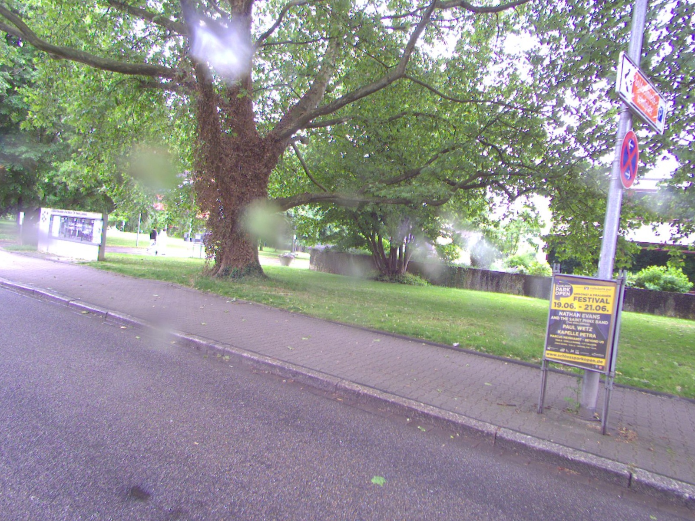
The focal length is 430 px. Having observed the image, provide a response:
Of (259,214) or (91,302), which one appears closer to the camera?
(91,302)

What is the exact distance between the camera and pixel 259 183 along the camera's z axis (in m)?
13.6

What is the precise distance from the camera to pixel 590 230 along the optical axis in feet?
54.4

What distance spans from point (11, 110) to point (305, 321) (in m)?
28.2

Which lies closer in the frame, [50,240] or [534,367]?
[534,367]

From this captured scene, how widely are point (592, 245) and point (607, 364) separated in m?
13.1

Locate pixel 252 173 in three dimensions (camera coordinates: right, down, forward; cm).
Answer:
(-295, -262, 1372)

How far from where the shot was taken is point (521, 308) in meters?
15.9

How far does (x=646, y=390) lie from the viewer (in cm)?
581

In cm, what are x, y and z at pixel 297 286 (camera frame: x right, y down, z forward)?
(-164, 85, 1438)

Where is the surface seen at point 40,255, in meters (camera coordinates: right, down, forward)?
(-12.57, -0.20, 18.38)

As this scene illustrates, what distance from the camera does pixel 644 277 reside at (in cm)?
2217

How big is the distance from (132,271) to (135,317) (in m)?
7.02

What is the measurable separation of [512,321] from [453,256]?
16206 mm

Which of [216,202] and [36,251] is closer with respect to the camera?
[216,202]

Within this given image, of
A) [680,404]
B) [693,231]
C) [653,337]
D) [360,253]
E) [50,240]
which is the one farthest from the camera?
[360,253]

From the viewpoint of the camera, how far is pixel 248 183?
13.6 meters

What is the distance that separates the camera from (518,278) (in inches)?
962

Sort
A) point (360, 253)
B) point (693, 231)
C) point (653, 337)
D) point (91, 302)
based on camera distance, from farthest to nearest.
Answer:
point (360, 253) > point (693, 231) > point (653, 337) > point (91, 302)

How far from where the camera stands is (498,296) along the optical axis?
71.3 feet

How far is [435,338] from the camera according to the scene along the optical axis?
7782mm

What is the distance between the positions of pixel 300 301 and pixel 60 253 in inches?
511

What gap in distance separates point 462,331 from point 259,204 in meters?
8.07
